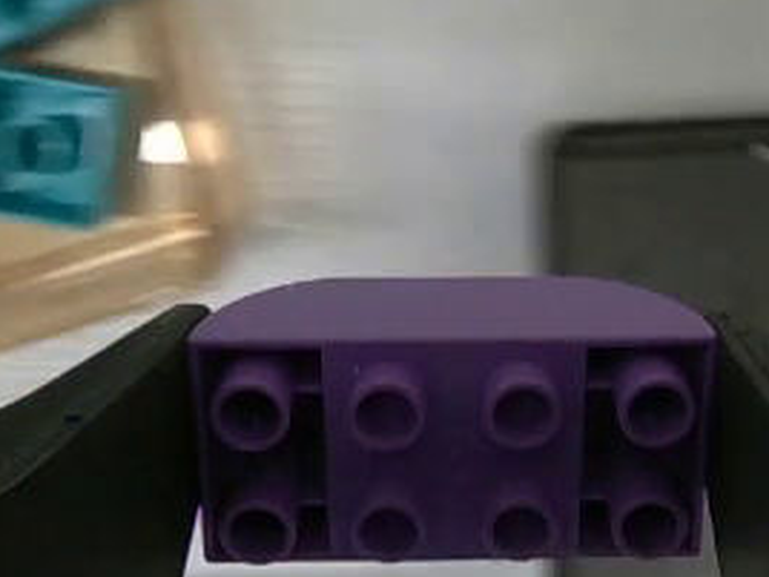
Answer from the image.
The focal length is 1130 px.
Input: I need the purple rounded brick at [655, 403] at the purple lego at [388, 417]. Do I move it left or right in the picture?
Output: left
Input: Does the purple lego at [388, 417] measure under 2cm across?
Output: nope
